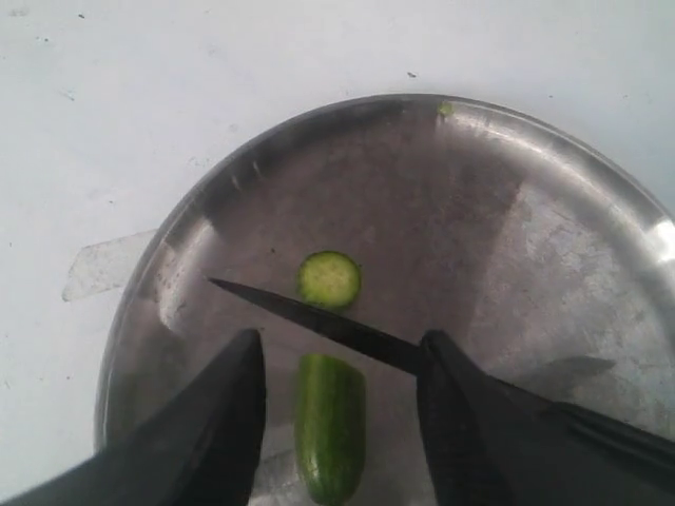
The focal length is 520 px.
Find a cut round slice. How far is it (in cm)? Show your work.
Location: (330, 277)
Opposite edges: (297, 281), (361, 281)
Span in pixels = 361 − 297 = 64 px
Physical span ≈ 2.5 cm
Depth = focal length × physical span ÷ span in pixels = 520 × 2.5 ÷ 64 = 20.3 cm
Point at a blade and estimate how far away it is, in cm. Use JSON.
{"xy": [316, 319], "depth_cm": 20.6}
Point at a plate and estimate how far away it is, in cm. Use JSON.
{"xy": [570, 244], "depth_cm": 24.0}
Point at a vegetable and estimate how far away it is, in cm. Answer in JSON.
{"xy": [330, 422], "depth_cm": 17.0}
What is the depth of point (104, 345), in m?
0.191
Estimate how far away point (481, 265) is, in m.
0.229
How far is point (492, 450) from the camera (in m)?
0.072
